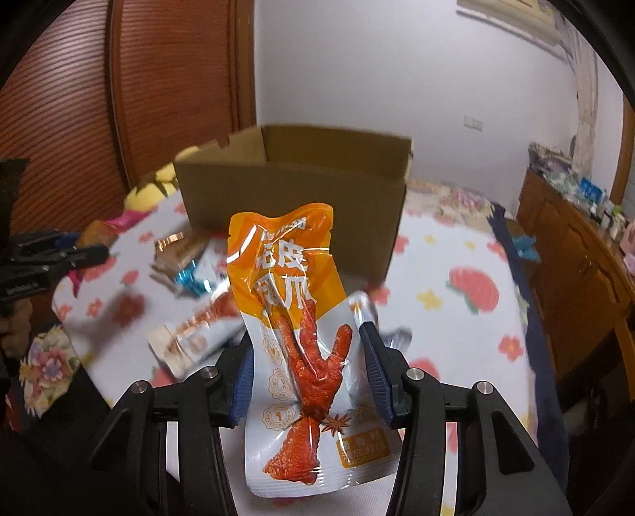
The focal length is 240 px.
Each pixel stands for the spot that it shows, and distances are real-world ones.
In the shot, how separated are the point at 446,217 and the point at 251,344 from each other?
3.704ft

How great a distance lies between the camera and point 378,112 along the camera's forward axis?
166.4 centimetres

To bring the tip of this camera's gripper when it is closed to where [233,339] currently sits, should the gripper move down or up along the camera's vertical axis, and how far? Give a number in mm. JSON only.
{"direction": "down", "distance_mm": 36}

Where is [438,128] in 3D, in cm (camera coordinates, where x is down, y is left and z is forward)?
(-107.1, -101.7, 153.9)

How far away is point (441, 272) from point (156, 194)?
2.469 feet

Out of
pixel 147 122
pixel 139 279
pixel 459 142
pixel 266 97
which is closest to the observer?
pixel 139 279

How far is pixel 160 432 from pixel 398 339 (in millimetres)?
187

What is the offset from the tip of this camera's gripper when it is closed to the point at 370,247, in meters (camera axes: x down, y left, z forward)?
(-0.053, -0.061, 0.118)

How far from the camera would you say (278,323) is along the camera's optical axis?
0.314ft

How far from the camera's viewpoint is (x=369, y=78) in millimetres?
1503

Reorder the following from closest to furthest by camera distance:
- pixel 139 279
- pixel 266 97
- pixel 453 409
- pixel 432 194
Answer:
pixel 453 409 < pixel 139 279 < pixel 432 194 < pixel 266 97

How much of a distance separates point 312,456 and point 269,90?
2480mm

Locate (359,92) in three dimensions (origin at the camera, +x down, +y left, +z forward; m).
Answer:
(-1.389, -0.397, 1.611)

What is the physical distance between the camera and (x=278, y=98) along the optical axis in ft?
6.15

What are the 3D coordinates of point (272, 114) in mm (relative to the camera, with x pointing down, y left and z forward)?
(-1416, 368, 2007)

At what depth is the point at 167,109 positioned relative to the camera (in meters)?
0.75

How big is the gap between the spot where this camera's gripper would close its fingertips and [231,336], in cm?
11.5

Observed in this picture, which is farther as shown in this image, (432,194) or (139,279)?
(432,194)

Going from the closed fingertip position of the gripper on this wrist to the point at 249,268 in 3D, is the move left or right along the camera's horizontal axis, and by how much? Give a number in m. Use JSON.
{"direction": "left", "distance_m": 0.029}

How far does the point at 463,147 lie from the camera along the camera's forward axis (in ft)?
5.03

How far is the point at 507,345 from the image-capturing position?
190 mm

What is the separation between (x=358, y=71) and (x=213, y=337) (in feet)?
6.93

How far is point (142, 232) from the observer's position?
0.37 m

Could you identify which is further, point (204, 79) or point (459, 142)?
point (459, 142)

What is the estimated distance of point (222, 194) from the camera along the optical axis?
0.926 feet

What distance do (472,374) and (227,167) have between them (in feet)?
1.10
